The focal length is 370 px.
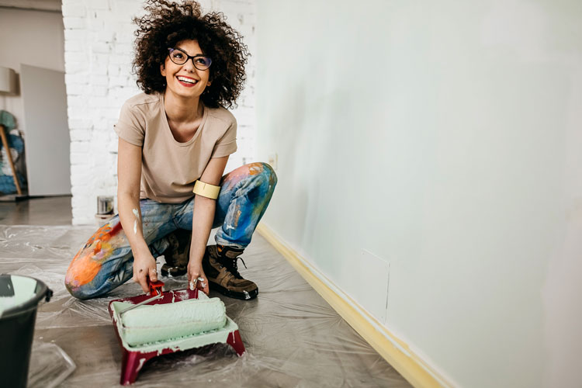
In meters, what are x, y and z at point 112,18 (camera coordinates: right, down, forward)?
(-1.03, -1.01, 2.16)

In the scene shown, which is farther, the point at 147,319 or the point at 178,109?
the point at 178,109

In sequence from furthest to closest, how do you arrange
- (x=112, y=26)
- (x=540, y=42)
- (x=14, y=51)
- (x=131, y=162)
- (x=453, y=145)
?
(x=14, y=51), (x=112, y=26), (x=131, y=162), (x=453, y=145), (x=540, y=42)

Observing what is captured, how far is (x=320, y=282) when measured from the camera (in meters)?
1.36

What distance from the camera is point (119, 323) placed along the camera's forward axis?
0.85 m

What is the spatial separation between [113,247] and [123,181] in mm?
236

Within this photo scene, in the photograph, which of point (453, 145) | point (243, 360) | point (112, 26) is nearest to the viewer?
point (453, 145)

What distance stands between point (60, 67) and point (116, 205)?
7.99 ft

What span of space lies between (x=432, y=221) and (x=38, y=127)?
12.7 ft

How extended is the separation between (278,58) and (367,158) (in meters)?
1.09

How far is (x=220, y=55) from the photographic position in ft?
4.00

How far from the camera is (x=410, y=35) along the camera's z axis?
888 millimetres

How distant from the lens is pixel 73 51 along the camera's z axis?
2.14m

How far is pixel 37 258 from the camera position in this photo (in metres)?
1.62

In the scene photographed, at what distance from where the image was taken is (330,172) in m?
1.33

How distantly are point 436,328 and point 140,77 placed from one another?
3.86ft

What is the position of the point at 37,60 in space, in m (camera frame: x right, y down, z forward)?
(-2.58, -1.36, 3.82)

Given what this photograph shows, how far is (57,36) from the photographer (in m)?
3.84

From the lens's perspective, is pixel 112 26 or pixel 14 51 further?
pixel 14 51

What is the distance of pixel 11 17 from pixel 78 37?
2.41m

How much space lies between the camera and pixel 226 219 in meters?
1.28

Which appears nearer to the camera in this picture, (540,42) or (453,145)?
(540,42)

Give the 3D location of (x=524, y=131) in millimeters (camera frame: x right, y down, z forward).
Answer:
(381, -102, 609)
